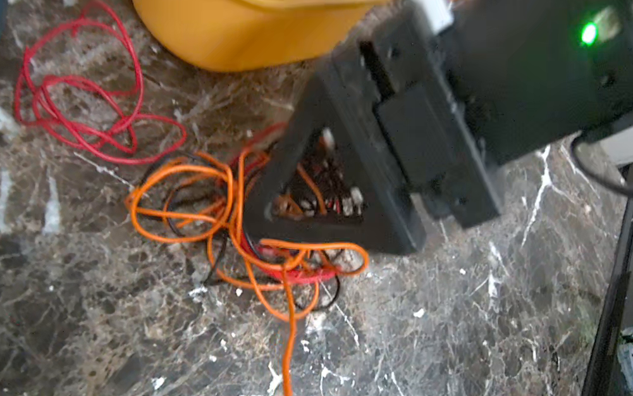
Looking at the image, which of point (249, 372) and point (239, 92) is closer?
point (249, 372)

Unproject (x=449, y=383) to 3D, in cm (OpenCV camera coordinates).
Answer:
(7.9, 10.4, 24.9)

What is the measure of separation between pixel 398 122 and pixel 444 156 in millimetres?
17

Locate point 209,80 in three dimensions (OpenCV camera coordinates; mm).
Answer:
(-60, -60, 239)

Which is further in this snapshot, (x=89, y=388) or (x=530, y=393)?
(x=530, y=393)

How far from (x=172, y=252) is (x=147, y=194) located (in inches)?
1.10

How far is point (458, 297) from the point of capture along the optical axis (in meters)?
0.284

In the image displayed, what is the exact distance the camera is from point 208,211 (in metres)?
0.206

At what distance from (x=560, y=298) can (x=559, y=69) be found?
27.8cm

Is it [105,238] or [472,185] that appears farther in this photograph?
[105,238]

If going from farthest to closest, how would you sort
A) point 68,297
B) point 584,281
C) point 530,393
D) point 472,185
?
point 584,281 > point 530,393 > point 68,297 > point 472,185

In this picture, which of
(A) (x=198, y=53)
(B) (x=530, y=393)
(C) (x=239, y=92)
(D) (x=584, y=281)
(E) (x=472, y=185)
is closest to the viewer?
(E) (x=472, y=185)

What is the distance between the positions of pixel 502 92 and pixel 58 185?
171 mm

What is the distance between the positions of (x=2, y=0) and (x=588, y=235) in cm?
47.4

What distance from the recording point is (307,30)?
0.237 metres

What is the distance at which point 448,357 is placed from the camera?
257mm

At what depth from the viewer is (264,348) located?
19.4 cm

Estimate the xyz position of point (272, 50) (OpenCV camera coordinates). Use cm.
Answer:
(-2.4, -7.3, 23.7)

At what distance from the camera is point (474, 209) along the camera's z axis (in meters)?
0.138

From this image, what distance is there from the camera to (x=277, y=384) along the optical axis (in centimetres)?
19.1

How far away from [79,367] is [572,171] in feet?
1.562

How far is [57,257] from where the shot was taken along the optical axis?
0.530 ft

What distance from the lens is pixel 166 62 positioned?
0.747 feet
